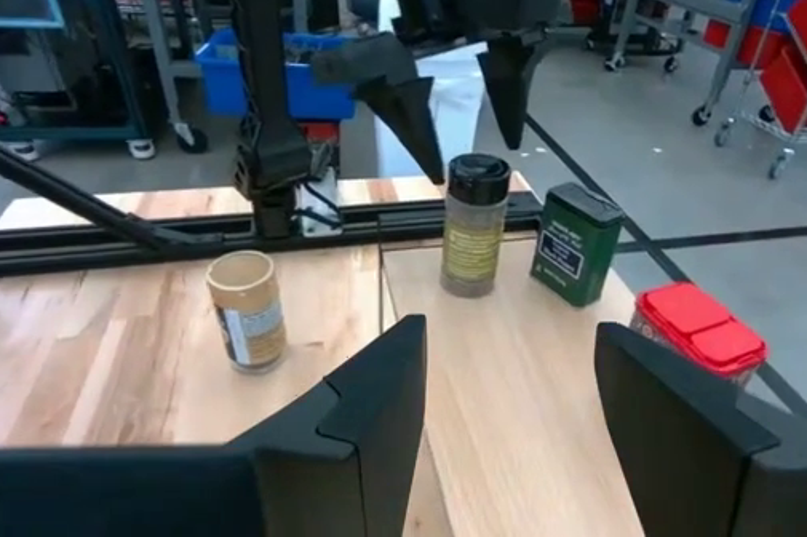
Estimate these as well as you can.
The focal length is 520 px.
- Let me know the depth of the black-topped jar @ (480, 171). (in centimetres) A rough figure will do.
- 36 centimetres
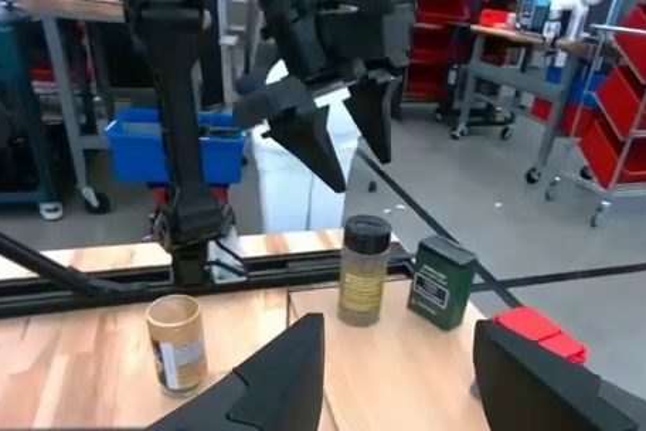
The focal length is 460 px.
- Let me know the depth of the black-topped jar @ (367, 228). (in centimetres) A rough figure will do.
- 42 centimetres
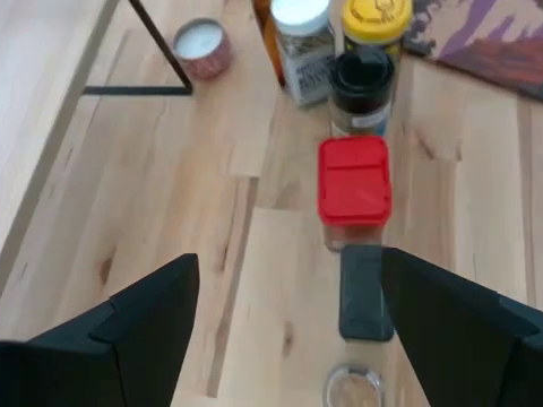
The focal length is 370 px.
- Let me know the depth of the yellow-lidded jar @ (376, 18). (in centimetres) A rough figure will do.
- 26 centimetres
